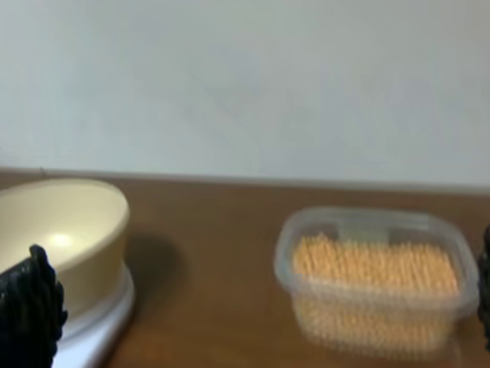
Input: what is distance of the bowl at <63, 214> to the camera
I need it in inches. Answer in a sentence.
Output: The camera is 17.2 in from the bowl at <63, 214>.
Input: Could you tell me how far to the left or right the bowl at <63, 214> is from the fingers in inches? Tell me briefly.
Output: 7.9 in left.
